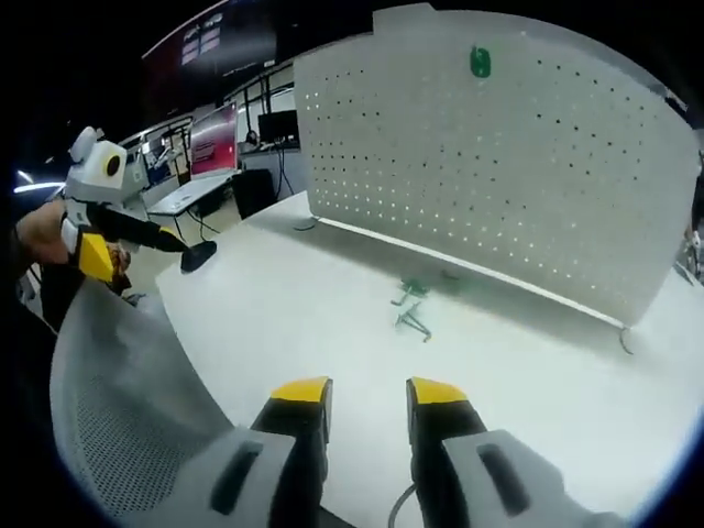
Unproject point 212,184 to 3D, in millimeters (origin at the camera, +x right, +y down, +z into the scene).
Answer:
(-463, -260, 560)

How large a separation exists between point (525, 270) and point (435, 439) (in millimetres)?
326

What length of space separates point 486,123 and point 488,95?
0.041 m

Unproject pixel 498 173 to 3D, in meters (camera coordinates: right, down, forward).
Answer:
(0.173, -0.126, 0.248)

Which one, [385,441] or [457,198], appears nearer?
[385,441]

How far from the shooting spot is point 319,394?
0.286 feet

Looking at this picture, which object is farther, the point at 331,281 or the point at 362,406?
the point at 331,281

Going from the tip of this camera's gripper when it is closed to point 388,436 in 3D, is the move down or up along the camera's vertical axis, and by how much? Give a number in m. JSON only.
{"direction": "down", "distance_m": 0.093}

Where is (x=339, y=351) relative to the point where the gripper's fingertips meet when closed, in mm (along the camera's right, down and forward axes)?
(-41, 36, 120)

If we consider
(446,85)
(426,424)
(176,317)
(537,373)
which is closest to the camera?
(426,424)

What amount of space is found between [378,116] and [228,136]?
54.3 cm

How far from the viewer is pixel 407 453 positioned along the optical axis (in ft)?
0.502

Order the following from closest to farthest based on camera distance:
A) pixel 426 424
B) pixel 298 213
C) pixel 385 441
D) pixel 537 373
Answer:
pixel 426 424 → pixel 385 441 → pixel 537 373 → pixel 298 213

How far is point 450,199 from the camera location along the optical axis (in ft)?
1.030

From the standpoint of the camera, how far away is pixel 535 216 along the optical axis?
0.245m

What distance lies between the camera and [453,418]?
67 millimetres

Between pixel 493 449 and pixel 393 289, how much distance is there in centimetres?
28.1

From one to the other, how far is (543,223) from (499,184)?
8.2cm

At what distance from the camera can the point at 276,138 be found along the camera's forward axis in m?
2.464

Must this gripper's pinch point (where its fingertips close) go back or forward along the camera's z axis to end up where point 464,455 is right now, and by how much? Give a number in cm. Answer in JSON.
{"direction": "back", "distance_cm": 8.2}

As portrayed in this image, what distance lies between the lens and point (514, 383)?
19.1 cm

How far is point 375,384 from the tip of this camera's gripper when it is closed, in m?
0.105

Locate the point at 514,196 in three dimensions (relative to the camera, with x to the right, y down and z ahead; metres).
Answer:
(0.196, -0.097, 0.251)

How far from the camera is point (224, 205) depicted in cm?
314.3

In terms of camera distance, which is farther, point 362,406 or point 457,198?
point 457,198

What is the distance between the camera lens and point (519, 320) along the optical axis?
0.258m
